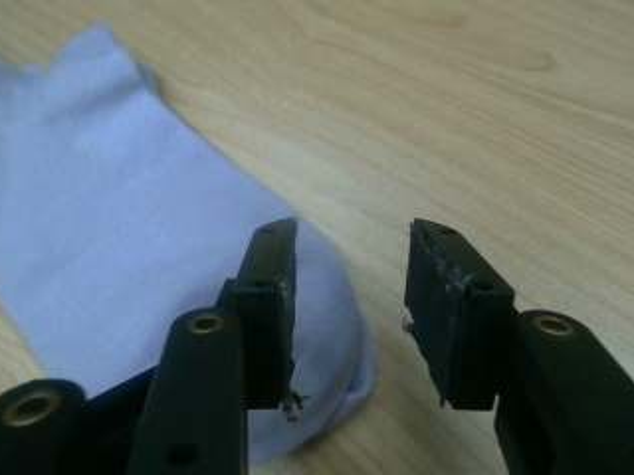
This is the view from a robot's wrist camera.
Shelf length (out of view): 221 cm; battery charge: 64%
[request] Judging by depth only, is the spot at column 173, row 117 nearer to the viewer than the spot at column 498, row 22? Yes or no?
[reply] yes
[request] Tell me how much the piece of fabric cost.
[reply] Can't tell from the photo.
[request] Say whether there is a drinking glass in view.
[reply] No, there is no drinking glass in view.
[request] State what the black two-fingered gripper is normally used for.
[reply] Grasping and holding objects.
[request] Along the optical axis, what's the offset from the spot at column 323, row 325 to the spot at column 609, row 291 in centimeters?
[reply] roughly 2.9 centimeters
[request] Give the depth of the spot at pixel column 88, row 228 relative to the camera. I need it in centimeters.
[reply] roughly 13.7 centimeters
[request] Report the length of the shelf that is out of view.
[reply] The shelf is 221 cm long.
